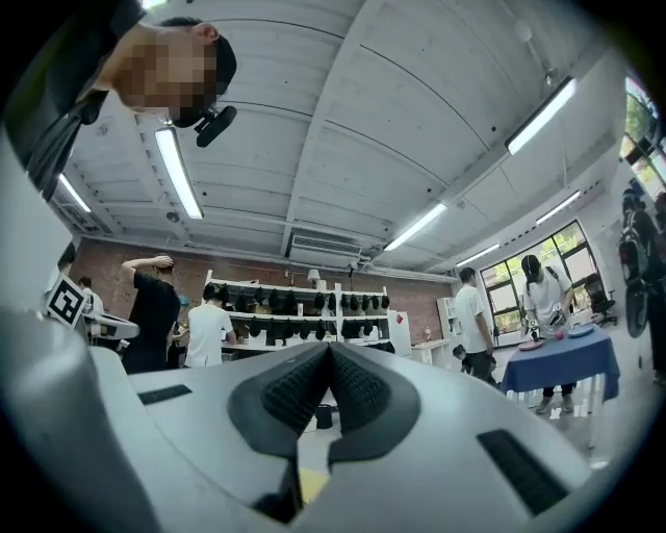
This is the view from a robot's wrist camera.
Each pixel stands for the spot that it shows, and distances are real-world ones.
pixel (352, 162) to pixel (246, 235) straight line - 2.38 m
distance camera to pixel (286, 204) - 2.22 m
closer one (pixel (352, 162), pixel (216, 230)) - Pixel (352, 162)
